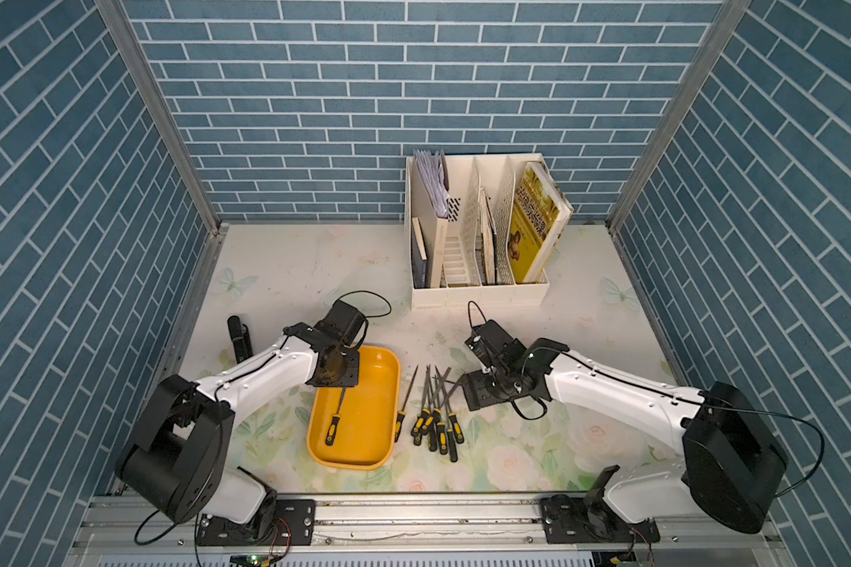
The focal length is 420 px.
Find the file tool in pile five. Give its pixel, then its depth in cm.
(451, 441), 83.7 cm
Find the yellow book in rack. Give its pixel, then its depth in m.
(541, 214), 0.941 m
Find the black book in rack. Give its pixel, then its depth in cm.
(421, 268), 93.3 cm
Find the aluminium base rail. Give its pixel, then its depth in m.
(451, 538), 0.742 m
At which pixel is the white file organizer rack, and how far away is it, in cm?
(481, 235), 93.4 cm
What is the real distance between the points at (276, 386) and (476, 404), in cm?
39.7
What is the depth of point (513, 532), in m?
0.746
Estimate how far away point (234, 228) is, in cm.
122.6
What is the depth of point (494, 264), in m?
1.006
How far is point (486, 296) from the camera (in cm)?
102.0
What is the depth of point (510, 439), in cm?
84.9
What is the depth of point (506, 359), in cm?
66.9
